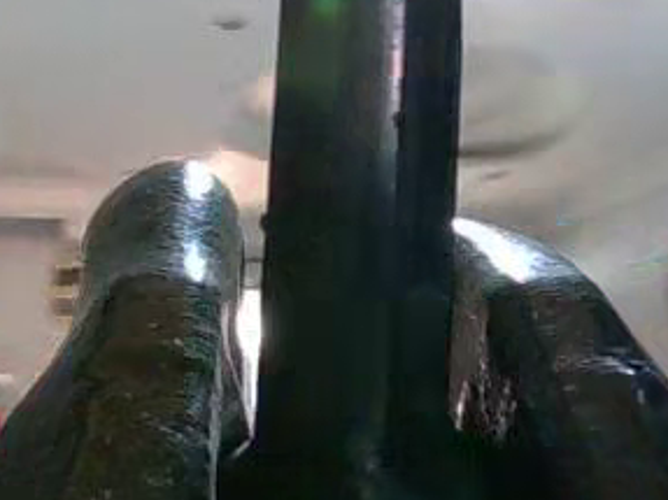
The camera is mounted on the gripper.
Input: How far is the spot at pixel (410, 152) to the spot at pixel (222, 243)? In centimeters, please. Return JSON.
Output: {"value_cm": 1.9}
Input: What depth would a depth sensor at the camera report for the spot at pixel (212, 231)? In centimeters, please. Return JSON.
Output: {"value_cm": 8.5}
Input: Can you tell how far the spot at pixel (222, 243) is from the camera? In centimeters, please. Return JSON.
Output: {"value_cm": 8.5}
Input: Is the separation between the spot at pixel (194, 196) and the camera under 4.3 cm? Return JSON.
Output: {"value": false}
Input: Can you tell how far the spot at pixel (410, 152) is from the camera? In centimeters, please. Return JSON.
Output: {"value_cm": 8.2}
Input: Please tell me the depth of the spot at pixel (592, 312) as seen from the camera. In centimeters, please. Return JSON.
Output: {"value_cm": 7.3}
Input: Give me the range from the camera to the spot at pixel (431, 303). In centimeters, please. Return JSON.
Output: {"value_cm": 8.0}
